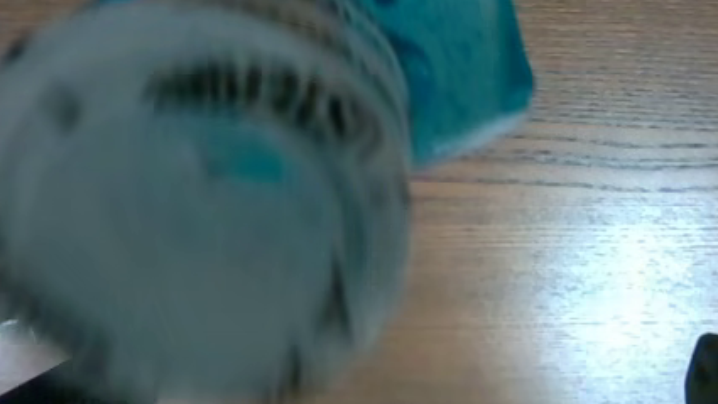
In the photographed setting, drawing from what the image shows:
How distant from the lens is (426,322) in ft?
0.848

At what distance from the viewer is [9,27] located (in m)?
0.207

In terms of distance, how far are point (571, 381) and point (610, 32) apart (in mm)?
173

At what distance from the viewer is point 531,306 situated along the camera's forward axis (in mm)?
252

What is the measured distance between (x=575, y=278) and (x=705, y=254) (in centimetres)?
6.0

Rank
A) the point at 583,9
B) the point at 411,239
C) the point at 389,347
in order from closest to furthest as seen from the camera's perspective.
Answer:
the point at 583,9 → the point at 411,239 → the point at 389,347

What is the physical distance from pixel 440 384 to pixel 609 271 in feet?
0.327

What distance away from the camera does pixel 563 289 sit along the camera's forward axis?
0.247 meters

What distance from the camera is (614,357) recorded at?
0.865ft

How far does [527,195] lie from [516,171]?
0.012m

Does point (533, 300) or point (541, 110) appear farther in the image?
point (533, 300)

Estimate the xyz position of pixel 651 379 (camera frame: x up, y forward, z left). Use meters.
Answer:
(-0.090, 0.270, -0.149)

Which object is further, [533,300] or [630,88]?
[533,300]

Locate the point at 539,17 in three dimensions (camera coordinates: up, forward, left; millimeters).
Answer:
(68, 193, -67)

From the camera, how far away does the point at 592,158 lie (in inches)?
8.53

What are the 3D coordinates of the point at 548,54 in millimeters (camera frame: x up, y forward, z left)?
(56, 199, -72)

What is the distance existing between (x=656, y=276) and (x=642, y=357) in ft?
0.158

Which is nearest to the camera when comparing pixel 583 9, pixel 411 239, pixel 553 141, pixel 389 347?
pixel 583 9

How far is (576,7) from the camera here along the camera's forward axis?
0.190 meters

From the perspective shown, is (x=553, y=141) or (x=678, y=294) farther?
(x=678, y=294)

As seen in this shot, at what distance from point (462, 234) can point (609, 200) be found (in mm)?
65

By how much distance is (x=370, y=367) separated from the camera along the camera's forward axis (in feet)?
0.894

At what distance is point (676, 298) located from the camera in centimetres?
24.6
